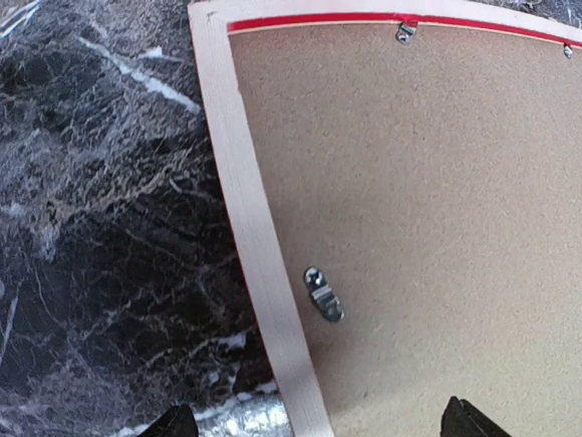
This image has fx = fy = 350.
Query: Distance between end-effector fingertips and the small metal clip at [319, 290]? Measure in inches.
Result: 2.2
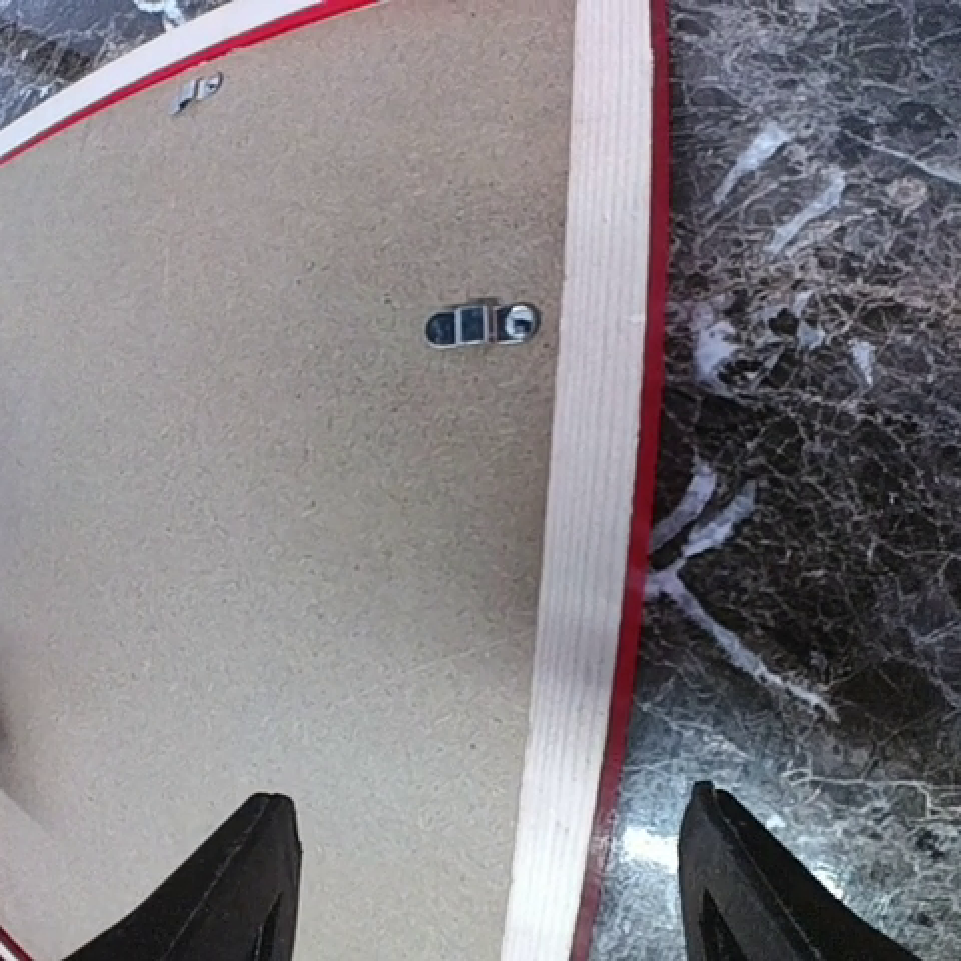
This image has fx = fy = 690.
Query: Distance between end-effector fingertips and the metal clip at [467, 325]? Measure in inches.
Result: 3.7
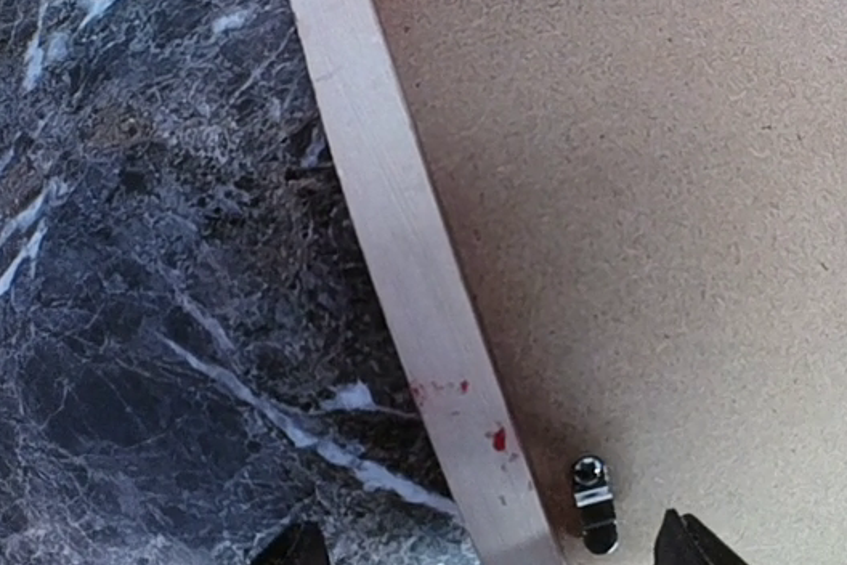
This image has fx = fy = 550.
Query: Distance between end-effector fingertips and the small metal clip at [592, 485]? Measure in inches.
Result: 1.0
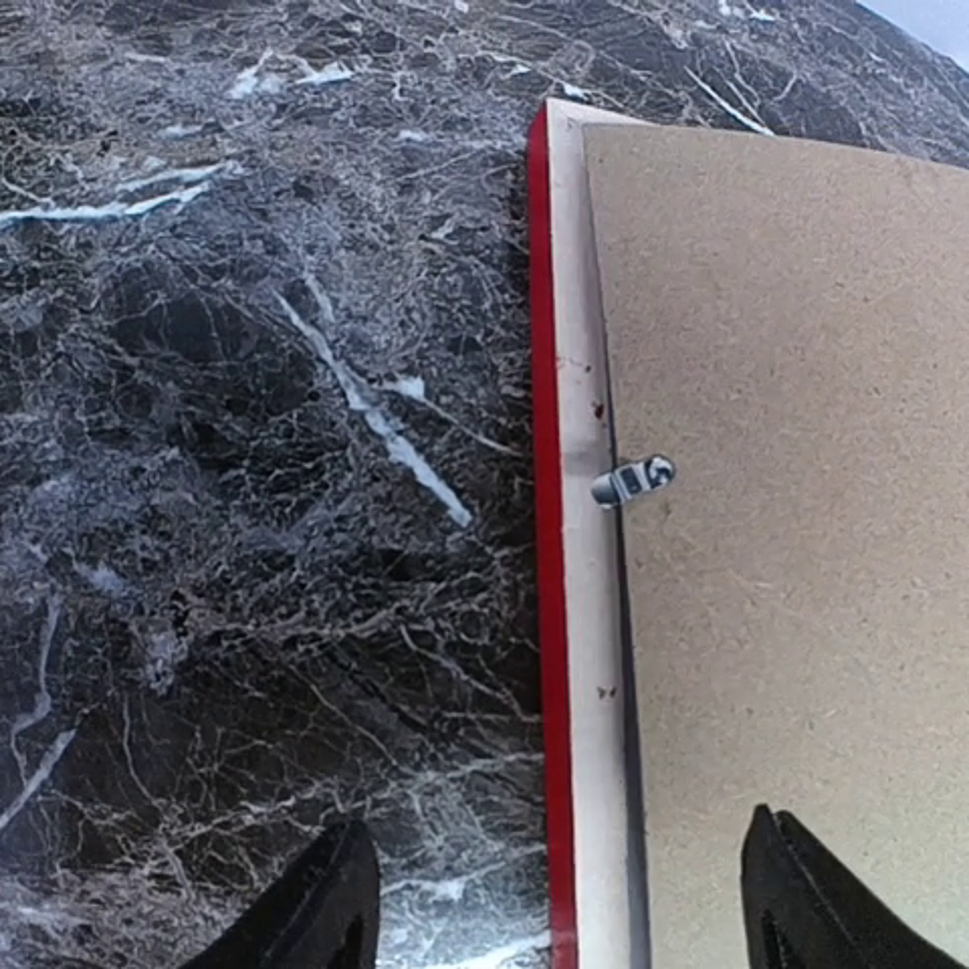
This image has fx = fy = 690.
Query: Distance between end-effector fingertips and the small metal clip at [632, 479]? Measure in inches.
Result: 3.5
